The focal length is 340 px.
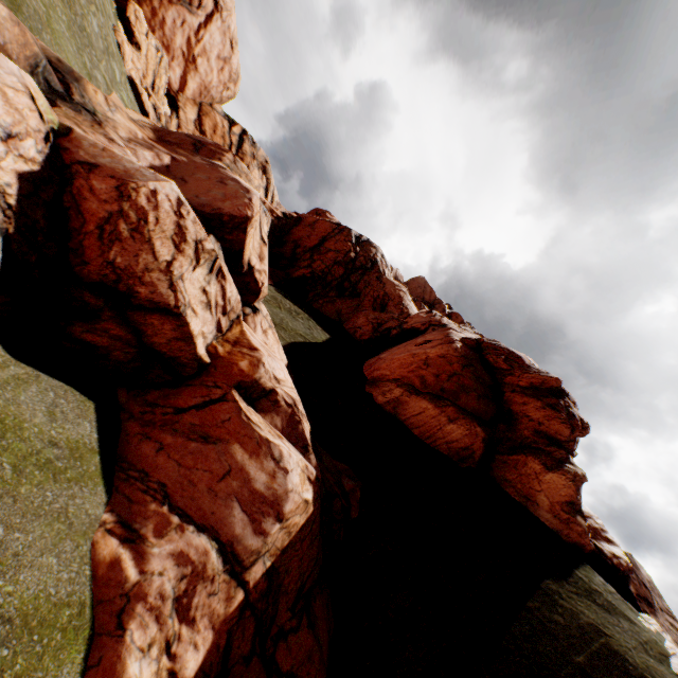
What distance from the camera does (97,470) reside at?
300 inches

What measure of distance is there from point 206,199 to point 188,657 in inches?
485

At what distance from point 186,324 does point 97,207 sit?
3.53 meters

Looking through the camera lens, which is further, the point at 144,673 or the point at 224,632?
the point at 224,632

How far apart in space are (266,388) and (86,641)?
6.99 meters

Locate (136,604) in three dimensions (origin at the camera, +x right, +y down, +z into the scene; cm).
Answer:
(-373, 488, 623)

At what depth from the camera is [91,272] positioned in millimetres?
8383

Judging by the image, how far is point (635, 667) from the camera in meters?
10.5

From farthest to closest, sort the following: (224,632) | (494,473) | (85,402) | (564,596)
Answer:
(494,473) → (564,596) → (85,402) → (224,632)

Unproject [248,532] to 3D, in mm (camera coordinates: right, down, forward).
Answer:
(-2196, 4687, 8219)

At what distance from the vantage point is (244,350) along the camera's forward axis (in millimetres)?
11938

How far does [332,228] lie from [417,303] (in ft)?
103

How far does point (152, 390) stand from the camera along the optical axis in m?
9.84

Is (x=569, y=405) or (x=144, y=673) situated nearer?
(x=144, y=673)

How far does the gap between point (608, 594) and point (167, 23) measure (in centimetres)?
6318

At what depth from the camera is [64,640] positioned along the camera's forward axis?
5.41 m

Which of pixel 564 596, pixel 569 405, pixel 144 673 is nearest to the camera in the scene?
pixel 144 673

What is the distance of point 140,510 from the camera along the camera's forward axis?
748 centimetres

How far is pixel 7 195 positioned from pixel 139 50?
35.2m

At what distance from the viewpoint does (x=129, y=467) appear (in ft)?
26.7

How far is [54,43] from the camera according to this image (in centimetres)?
1321

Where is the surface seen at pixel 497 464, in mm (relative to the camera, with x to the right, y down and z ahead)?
(8650, 6857, 18516)

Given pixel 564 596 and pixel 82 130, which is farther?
pixel 564 596
